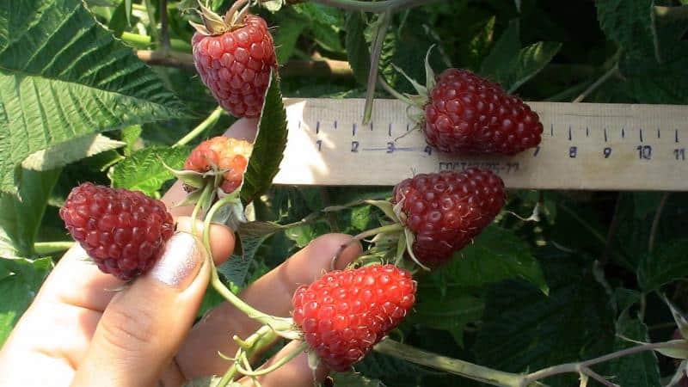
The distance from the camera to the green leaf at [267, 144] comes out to 284 millimetres.
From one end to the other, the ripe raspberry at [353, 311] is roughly 32 millimetres.
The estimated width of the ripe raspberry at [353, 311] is 22 millimetres.
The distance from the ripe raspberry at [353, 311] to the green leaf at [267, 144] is 50 millimetres.
